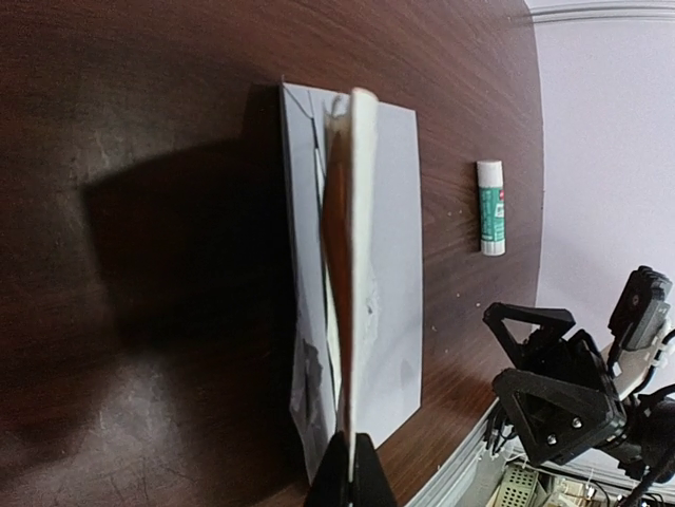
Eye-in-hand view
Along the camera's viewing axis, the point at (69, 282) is 8.5cm out.
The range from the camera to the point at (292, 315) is 15.7cm.
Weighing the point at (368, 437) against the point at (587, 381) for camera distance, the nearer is the point at (368, 437).
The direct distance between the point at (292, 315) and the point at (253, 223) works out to 4.6cm.
